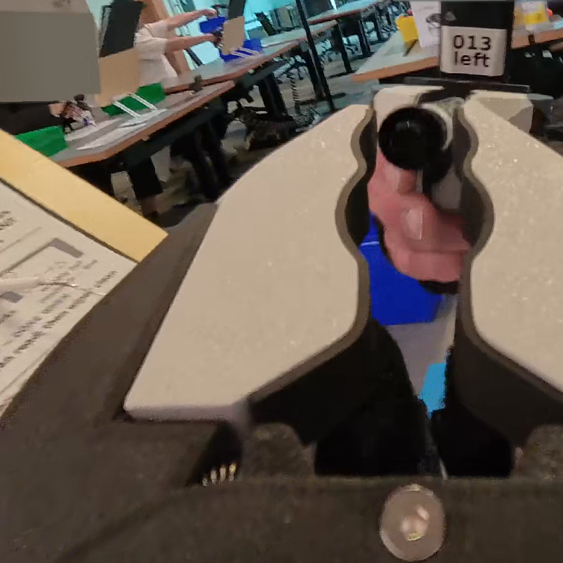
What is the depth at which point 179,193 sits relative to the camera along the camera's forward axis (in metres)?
3.837

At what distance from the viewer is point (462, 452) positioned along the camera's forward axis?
39.2 cm

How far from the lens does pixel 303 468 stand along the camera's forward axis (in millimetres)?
63

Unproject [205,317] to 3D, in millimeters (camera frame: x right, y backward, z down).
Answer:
(-9, -81, 4)

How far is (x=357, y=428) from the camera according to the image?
40.1 cm

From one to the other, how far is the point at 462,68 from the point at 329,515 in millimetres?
301

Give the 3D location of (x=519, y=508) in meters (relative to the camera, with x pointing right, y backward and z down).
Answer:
(0.023, -0.052, 0.021)

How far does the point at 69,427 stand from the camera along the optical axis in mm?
73

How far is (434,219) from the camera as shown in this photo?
0.836 feet

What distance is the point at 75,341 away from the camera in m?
0.082

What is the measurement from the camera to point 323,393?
0.075m

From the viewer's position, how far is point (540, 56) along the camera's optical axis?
77.42 inches

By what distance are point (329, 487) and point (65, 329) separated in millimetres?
289

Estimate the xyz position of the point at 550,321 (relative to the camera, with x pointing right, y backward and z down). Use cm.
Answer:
(3.6, -6.9, 0.6)
